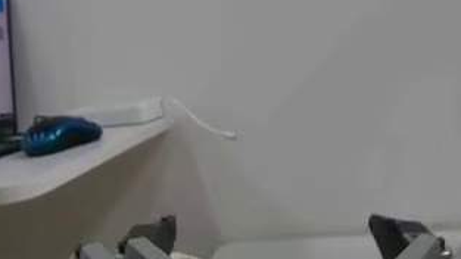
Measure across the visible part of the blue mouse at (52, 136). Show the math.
Real size ≈ 8.1 cm
Endpoints: (24, 136), (100, 136)
Size in pixels = 100 − 24 = 76 px
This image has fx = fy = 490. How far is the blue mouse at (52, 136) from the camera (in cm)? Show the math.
Distance from the camera = focal length × real size / size in pixels = 490 × 8.1 / 76 = 52.2 cm
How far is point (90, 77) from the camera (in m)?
0.748
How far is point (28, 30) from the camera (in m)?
0.759
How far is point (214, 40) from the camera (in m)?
0.698
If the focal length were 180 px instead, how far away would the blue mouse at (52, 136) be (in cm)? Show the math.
Distance from the camera = focal length × real size / size in pixels = 180 × 8.1 / 76 = 19.2 cm
